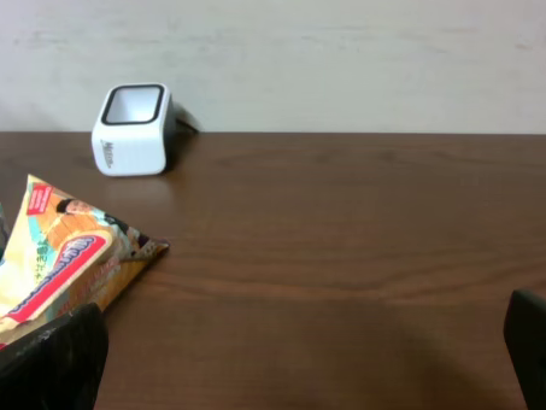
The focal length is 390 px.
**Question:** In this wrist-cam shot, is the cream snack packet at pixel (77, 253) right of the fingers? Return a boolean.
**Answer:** False

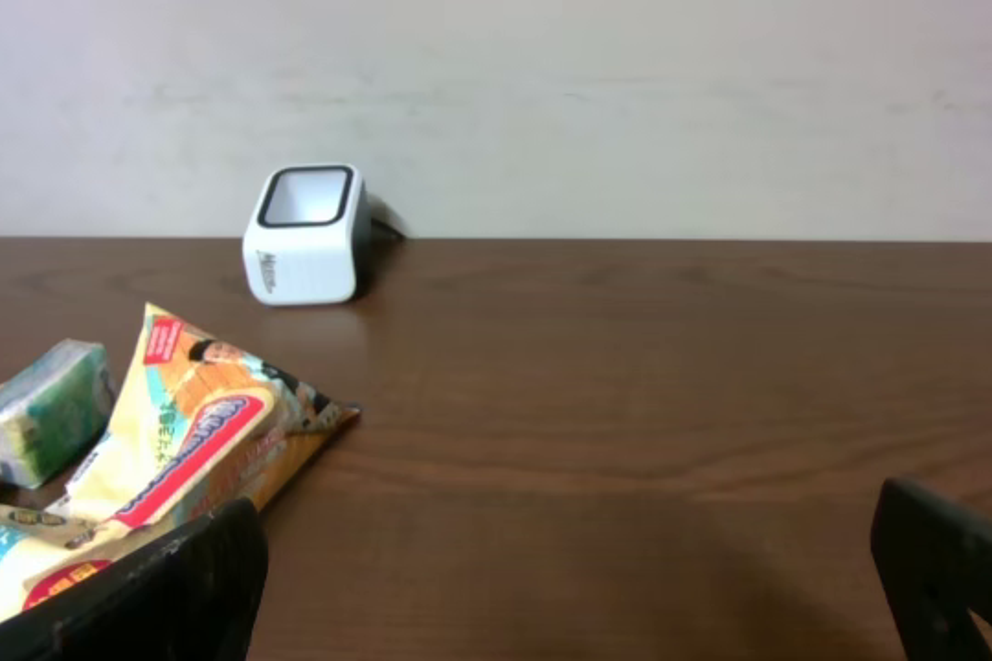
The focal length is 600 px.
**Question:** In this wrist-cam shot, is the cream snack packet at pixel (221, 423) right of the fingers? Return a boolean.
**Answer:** False

